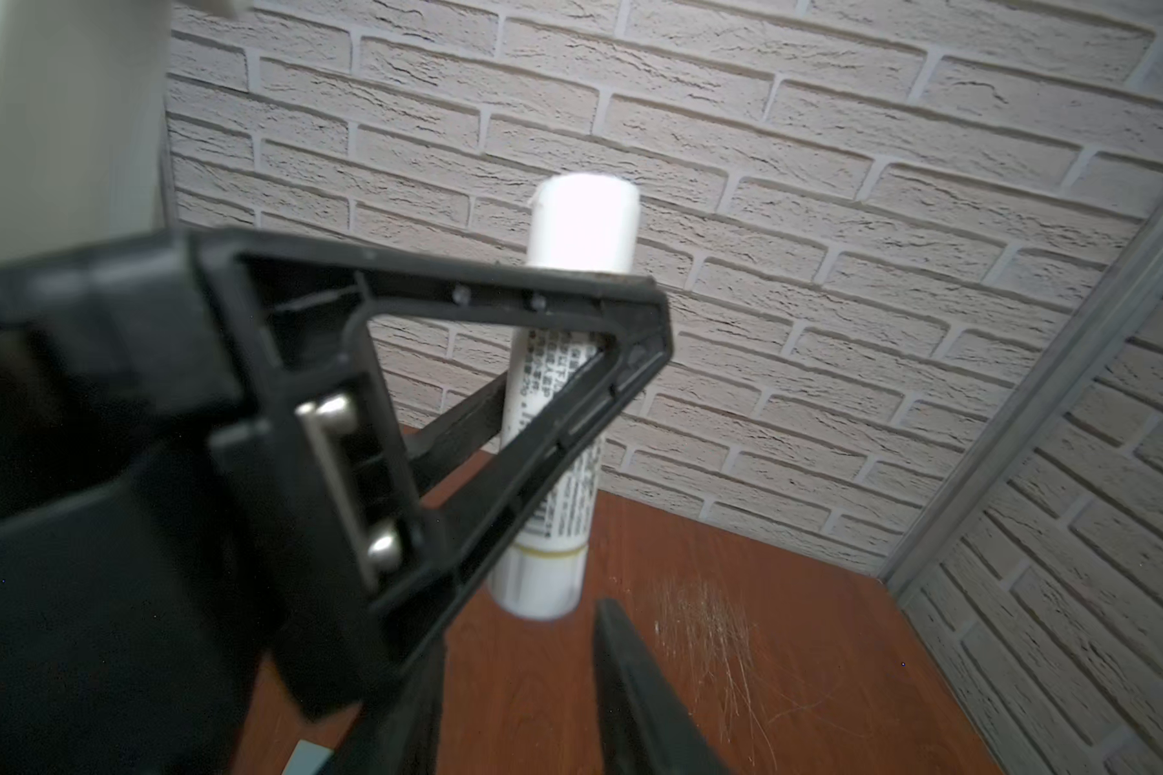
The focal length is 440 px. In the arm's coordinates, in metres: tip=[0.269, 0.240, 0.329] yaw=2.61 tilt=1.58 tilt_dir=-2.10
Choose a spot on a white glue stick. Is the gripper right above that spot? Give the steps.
White glue stick: pixel (584, 219)
Spot straight below the gripper: (511, 626)
Offset right in the picture ≈ 0.001 m
Offset up in the picture ≈ 0.030 m
Picture right, in the arm's axes = (cos(yaw), sin(yaw)) = (cos(2.61), sin(2.61)) = (-0.862, 0.507)
Picture up, in the arm's axes = (-sin(yaw), cos(yaw)) = (-0.507, -0.862)
Move = offset right × picture right + offset up × picture up = 0.001 × (-0.862, 0.507) + 0.030 × (-0.507, -0.862) = (-0.016, -0.025) m
Target = tip + move = (0.269, 0.240) + (-0.016, -0.025) = (0.253, 0.215) m
Distance to move = √((-0.016)² + (-0.025)²) = 0.030 m
Lined up (within 0.02 m)? 0.030 ≥ 0.02, so no
